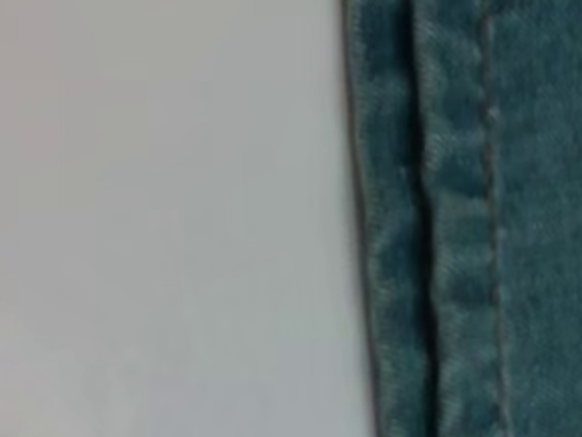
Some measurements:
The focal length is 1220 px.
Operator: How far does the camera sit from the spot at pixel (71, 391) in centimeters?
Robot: 15.7
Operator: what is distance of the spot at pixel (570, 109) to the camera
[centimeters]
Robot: 22.1
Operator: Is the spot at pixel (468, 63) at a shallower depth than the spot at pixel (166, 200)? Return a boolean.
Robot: False
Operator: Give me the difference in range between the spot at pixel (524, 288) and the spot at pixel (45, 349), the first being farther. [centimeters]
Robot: 5.3
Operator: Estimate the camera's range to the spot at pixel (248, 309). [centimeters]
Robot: 17.6
